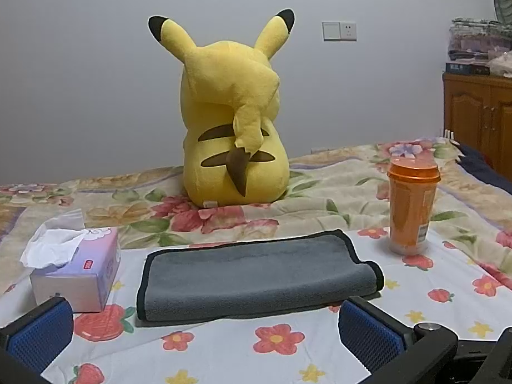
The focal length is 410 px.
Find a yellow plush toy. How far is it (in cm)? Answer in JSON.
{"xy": [234, 155], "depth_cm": 81.3}
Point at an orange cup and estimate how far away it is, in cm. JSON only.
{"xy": [413, 178], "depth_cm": 52.5}
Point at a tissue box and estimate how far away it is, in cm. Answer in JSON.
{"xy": [83, 280], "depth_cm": 47.4}
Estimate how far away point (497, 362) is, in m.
0.069
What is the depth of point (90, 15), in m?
1.639
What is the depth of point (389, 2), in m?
1.689
